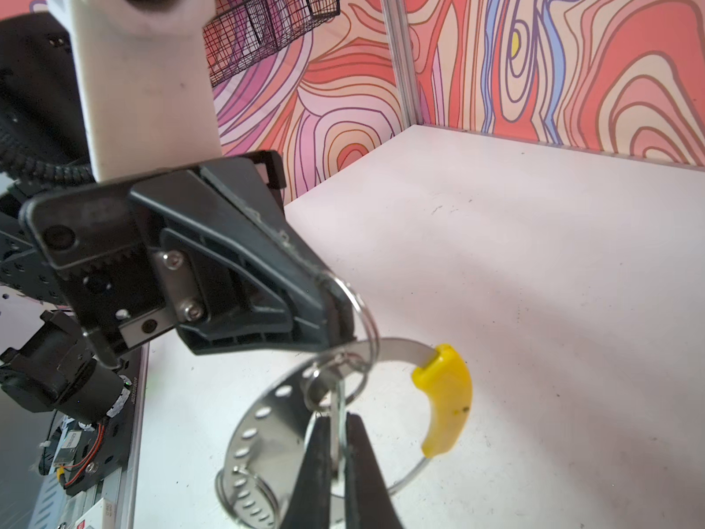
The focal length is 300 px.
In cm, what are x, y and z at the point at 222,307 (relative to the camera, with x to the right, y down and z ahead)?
(-5.0, 1.5, 10.9)

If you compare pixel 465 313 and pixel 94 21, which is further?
pixel 465 313

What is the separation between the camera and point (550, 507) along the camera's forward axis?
20.7 centimetres

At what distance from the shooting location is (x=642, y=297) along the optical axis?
287 millimetres

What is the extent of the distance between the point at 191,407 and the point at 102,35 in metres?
0.377

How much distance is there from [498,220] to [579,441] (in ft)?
0.853

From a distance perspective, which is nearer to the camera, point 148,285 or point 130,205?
point 130,205

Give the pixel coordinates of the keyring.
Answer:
(374,334)

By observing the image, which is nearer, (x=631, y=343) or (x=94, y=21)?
(x=94, y=21)

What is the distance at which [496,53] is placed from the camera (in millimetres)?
536

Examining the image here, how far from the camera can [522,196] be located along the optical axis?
0.435 m

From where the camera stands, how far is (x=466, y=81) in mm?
612

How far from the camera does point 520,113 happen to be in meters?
0.553

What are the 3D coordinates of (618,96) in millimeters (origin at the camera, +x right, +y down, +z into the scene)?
(360, -214, 429)

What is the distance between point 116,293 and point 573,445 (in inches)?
11.78

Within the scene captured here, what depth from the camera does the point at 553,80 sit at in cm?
48.3

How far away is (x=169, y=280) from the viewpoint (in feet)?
0.337

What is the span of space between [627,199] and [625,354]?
0.682 ft

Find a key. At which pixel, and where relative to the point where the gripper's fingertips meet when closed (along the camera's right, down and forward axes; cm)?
(337, 402), offset (0.3, -1.1, -0.6)
